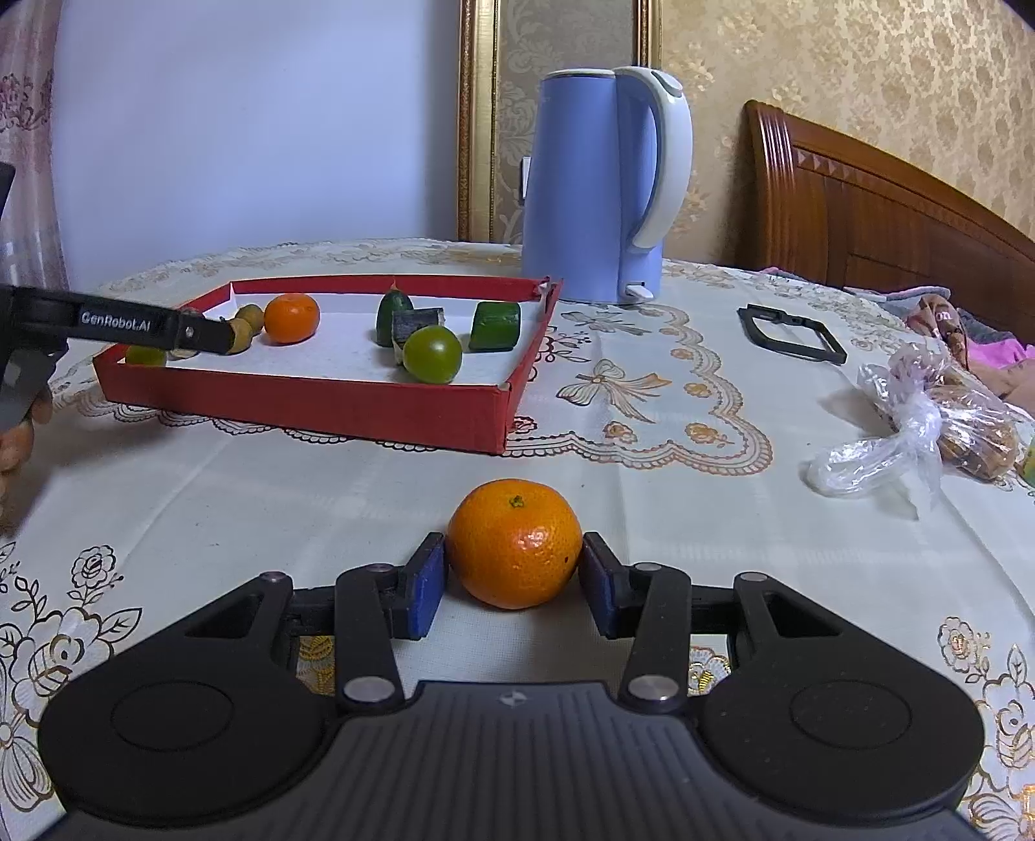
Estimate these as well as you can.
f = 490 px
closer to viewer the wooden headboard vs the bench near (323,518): The bench
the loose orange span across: 4 centimeters
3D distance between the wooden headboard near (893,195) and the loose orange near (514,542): 139 centimeters
